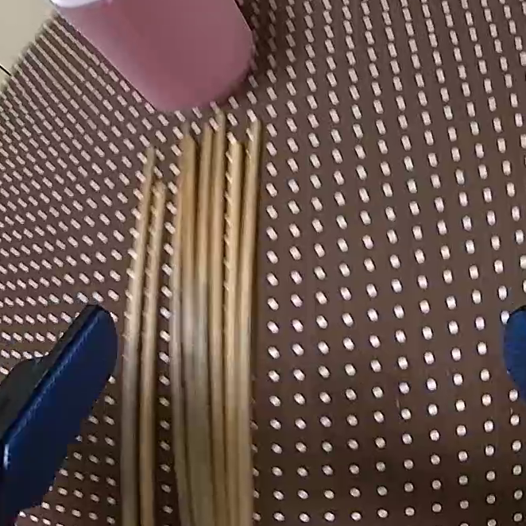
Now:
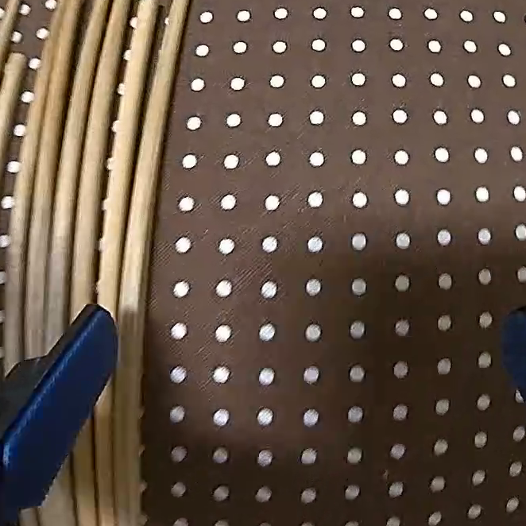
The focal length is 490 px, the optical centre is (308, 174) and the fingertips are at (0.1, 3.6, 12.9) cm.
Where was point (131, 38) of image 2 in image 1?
[229, 171]
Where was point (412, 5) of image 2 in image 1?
[426, 126]
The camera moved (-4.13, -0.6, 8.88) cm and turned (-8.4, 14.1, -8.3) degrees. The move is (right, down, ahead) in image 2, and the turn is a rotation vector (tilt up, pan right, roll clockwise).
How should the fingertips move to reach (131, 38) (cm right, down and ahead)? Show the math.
Same point in image 1: (229, 171)
Lens distortion: too large to triangulate
Estimated depth ≈ 13.9 cm
Right of the camera ≈ -5.4 cm
Down from the camera ≈ -4.2 cm
From the fingertips = (right, down, depth) - fingertips = (-5.4, -4.2, 13.9) - (0.1, 3.6, 12.9) = (-5.5, -7.8, 1.0) cm
Would the fingertips close on that exact spot? no
